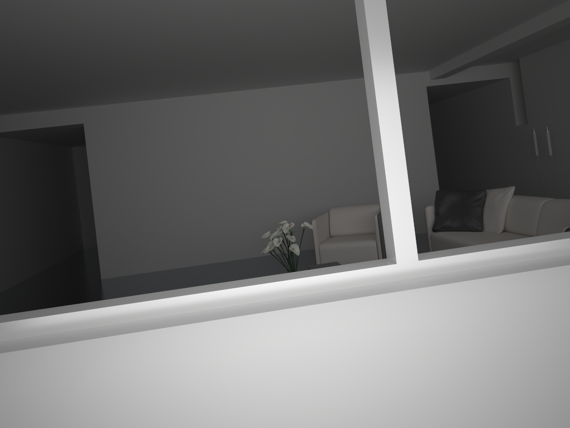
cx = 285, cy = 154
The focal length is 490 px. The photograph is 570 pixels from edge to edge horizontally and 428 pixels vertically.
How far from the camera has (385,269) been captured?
172 cm

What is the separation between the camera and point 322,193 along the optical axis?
24.5ft

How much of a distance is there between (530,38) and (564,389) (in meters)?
4.20

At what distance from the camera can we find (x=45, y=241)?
8.81 metres

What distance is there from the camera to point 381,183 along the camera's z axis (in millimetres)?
1786

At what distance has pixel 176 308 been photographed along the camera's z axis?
1.63 m

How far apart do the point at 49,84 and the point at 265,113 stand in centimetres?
307

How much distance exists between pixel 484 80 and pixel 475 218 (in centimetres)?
345

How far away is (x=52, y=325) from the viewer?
159cm

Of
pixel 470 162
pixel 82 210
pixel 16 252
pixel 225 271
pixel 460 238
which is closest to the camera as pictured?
pixel 460 238

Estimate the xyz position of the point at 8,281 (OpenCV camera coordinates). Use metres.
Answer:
(-4.08, 1.86, 7.24)

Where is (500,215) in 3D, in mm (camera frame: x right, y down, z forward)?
(2197, 613, 4992)

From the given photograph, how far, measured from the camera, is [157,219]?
7.18 meters

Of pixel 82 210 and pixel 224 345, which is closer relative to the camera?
pixel 224 345

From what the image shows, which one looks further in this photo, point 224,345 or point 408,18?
point 408,18

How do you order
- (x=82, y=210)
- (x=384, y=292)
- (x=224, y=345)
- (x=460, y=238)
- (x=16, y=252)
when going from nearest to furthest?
(x=384, y=292)
(x=224, y=345)
(x=460, y=238)
(x=16, y=252)
(x=82, y=210)

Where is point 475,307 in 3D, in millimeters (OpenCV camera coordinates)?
(808, 644, 2077)

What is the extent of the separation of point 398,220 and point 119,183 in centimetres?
610

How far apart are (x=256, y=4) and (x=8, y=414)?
282 cm

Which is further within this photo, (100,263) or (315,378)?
(100,263)

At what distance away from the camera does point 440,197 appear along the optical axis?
5497mm

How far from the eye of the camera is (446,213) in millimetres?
5378

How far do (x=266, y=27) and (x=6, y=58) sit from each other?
7.33 feet
